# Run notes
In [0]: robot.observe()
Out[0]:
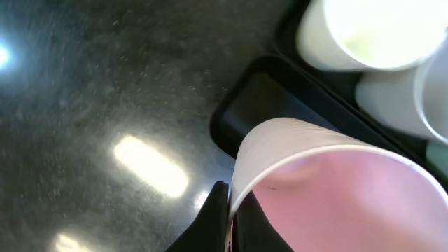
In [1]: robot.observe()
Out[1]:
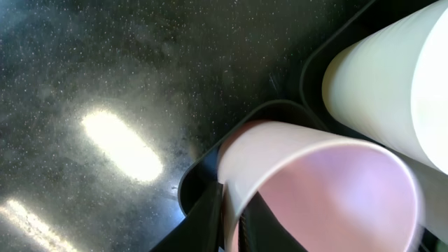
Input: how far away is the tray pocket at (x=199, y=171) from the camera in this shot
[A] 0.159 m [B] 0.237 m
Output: A
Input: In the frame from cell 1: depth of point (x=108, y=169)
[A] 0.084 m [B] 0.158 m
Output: B
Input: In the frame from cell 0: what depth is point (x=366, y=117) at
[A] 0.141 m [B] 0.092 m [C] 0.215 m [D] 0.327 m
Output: C
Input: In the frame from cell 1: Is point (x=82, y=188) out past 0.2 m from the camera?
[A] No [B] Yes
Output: A
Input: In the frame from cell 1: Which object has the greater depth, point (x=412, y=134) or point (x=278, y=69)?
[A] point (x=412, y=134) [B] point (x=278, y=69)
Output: B
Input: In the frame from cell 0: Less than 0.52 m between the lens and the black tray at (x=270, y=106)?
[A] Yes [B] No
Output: A
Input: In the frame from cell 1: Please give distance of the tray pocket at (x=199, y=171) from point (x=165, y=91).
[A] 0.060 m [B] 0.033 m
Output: A
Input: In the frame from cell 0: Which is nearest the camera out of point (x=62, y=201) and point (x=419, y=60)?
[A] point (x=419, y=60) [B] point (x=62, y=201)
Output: A
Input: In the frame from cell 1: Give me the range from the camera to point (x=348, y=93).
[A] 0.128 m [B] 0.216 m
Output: A
